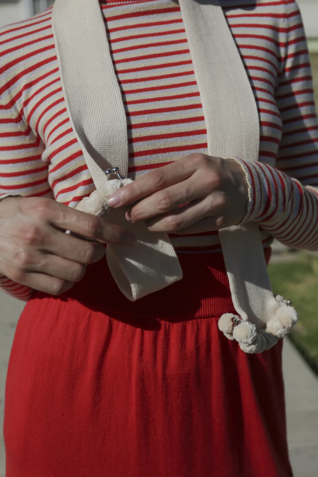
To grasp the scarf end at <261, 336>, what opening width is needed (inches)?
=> 3.2 in
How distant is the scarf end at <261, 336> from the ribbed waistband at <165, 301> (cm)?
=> 11.5 cm
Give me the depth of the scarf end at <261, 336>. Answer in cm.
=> 79.2 cm
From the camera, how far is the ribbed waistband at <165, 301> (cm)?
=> 81.5 cm
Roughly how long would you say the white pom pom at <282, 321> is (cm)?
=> 3.9 cm
